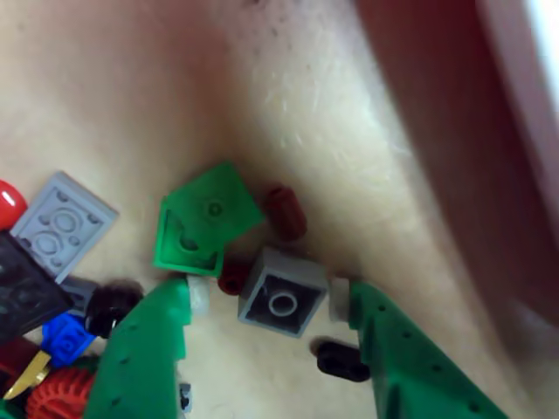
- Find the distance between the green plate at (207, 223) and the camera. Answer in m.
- Looks like 0.109 meters.
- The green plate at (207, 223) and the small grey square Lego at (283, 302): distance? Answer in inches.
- Best guess: 1.6 inches.
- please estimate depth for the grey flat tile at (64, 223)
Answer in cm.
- It's 11.1 centimeters away.
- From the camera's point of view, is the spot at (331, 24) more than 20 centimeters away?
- No
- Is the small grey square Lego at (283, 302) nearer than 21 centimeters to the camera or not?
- Yes
